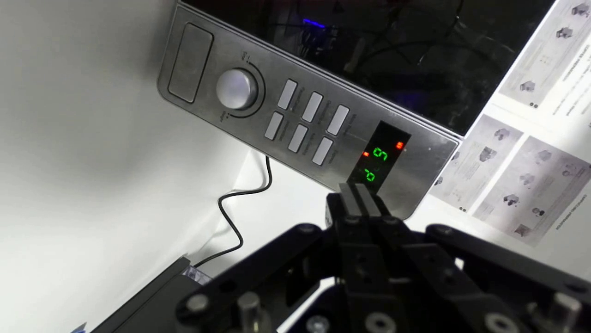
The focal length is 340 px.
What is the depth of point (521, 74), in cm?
53.4
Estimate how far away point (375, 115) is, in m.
0.240
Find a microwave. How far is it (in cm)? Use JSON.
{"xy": [429, 161], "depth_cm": 23.6}
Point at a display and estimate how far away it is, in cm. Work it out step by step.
Location: (387, 149)
Endpoints: (364, 150), (393, 166)
Apparent size = √((393 - 364)² + (166 - 150)²) = 33 px
Real size ≈ 2.4 cm
Depth = focal length × real size / apparent size = 340 × 2.4 / 33 = 24.7 cm
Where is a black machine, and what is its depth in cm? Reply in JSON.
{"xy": [155, 299], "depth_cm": 56.2}
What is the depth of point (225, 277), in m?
0.096
